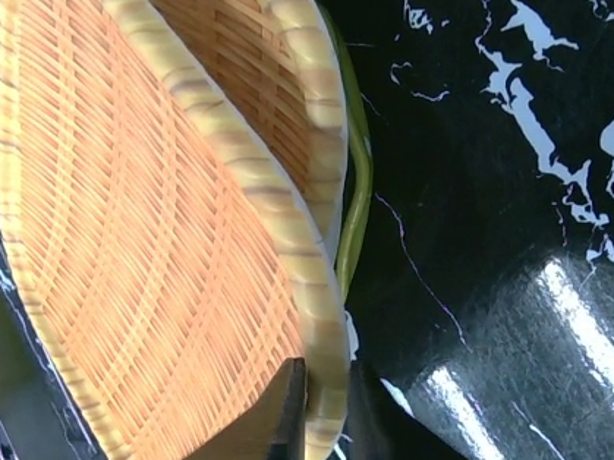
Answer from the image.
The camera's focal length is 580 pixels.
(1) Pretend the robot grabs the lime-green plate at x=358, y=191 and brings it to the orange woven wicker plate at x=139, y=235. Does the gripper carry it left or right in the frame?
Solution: left
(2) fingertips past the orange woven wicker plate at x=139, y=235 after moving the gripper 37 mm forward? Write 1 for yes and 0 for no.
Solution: 0
